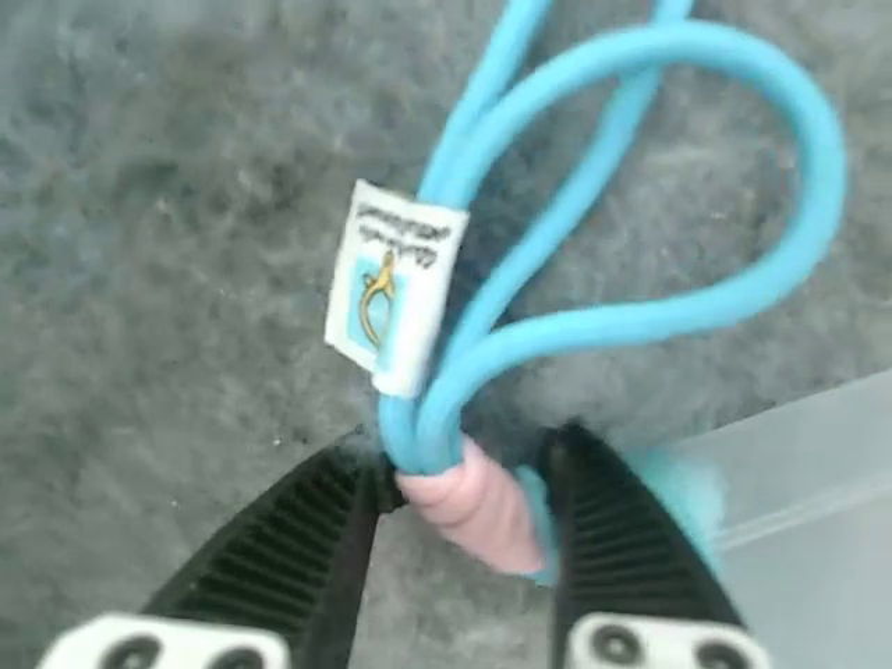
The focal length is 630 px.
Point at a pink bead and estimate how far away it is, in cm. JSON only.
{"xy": [475, 502], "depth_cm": 11.0}
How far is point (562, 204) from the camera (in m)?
0.11
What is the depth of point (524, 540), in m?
0.11
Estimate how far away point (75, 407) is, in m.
0.12
